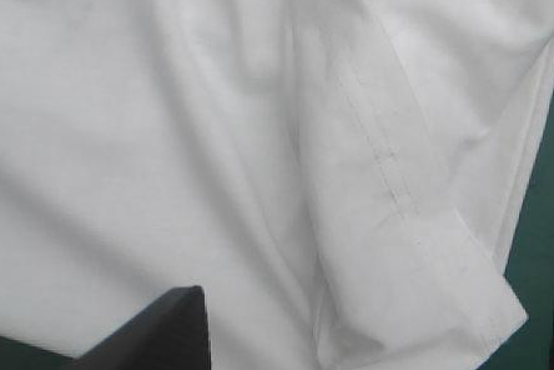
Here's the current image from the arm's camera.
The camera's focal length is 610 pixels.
Prompt: Could you work out how far sideways the hand has to go to line up with the cloth seen at (272, 101)?
Response: Probably 40 mm to the left.

Prompt: Compute the distance along the gripper's forward axis from the finger tips to the cloth seen at (272, 101).
Response: Estimated 131 mm.

Prompt: Relative to the claw's center line in the wrist camera, how far up or down is the cloth seen at (272, 101)?
Response: Shift 12 mm up to line up.

